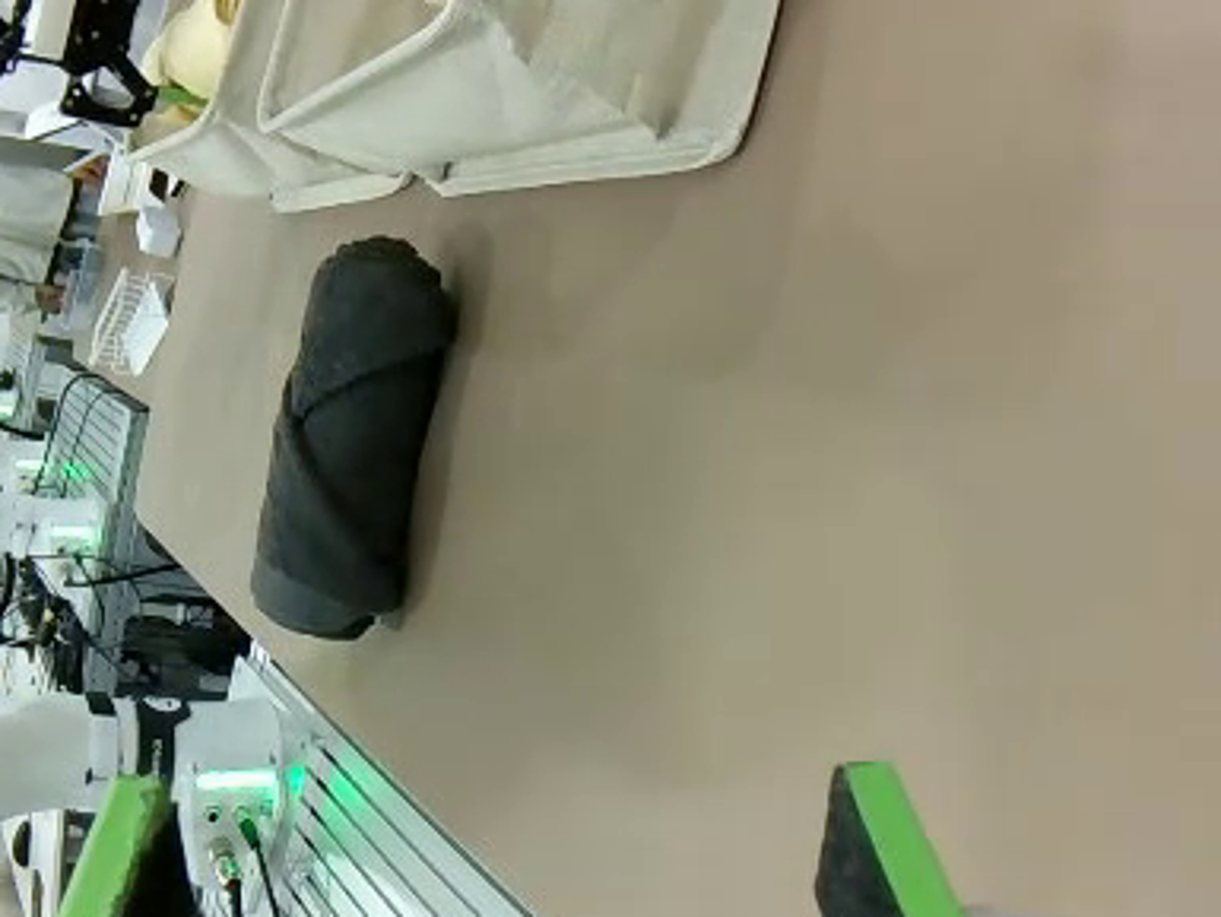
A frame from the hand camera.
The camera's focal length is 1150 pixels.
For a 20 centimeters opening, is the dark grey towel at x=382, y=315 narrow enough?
yes

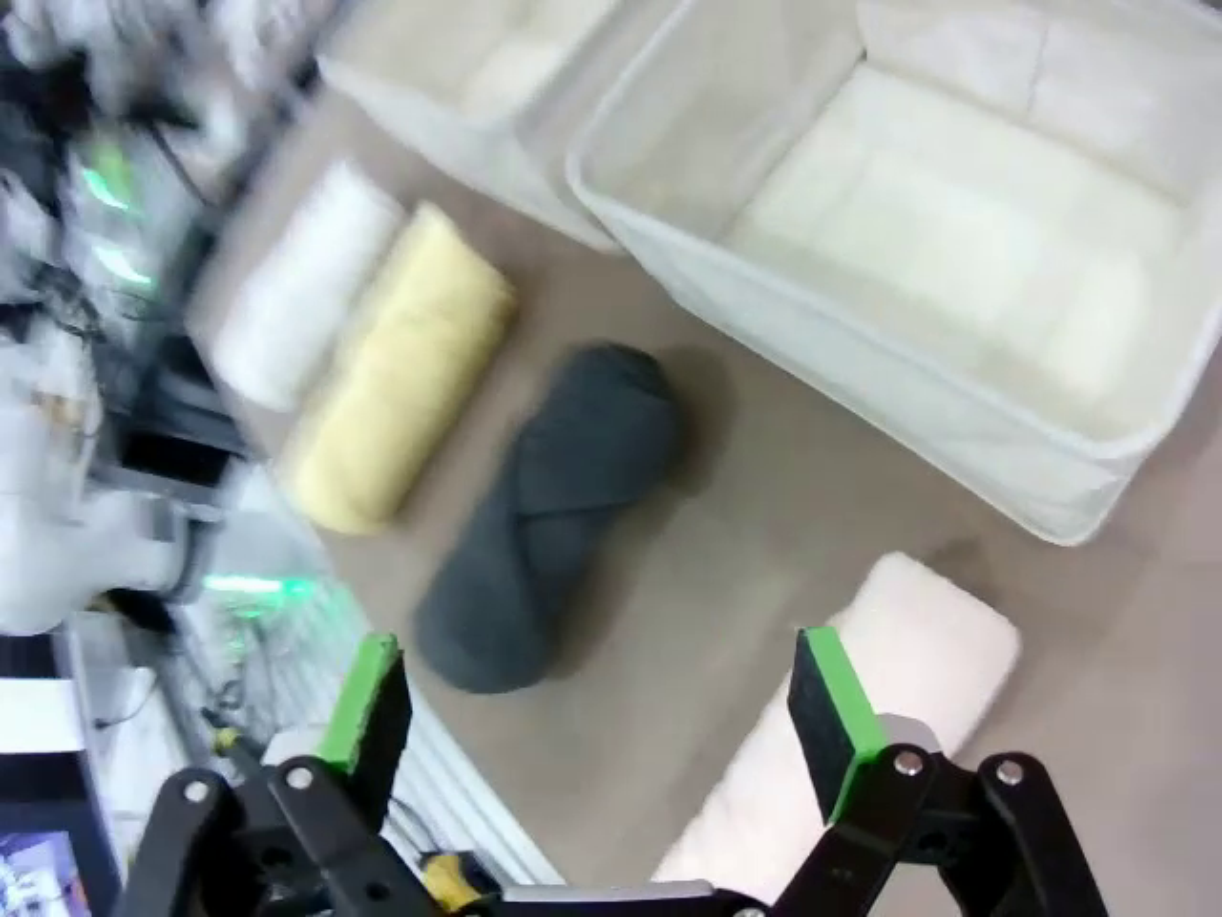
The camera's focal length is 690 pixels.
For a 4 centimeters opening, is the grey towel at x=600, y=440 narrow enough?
no

